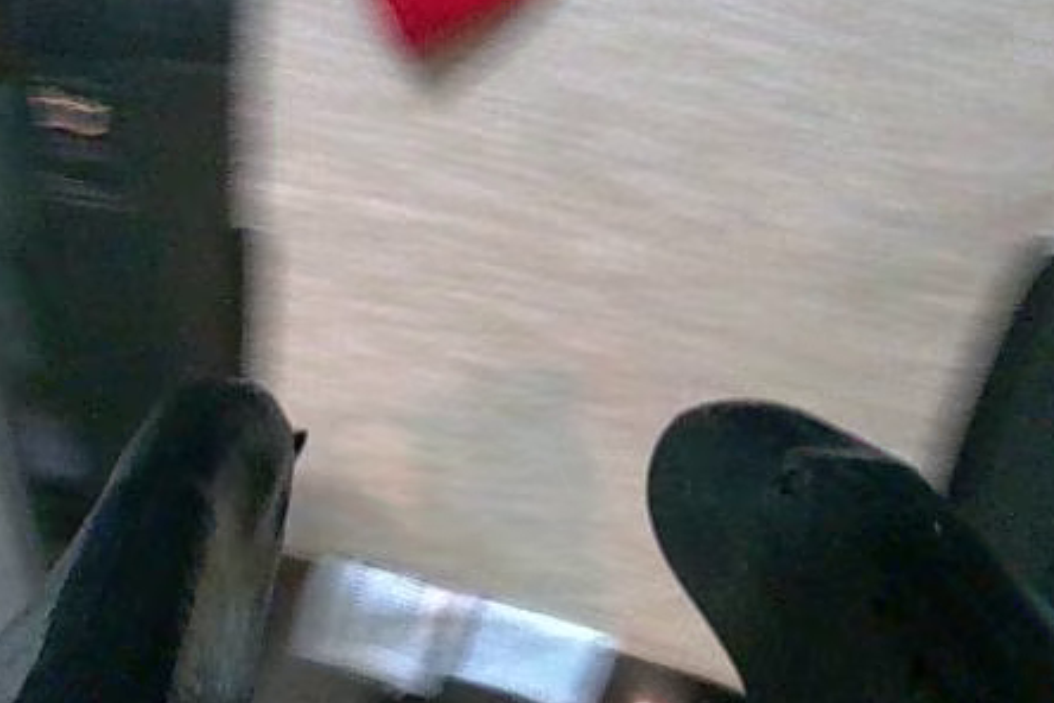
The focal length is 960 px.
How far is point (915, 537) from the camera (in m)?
0.07
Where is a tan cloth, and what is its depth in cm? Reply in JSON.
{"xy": [734, 167], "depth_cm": 27.7}
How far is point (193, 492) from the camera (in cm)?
7.2
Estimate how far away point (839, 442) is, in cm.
8.2
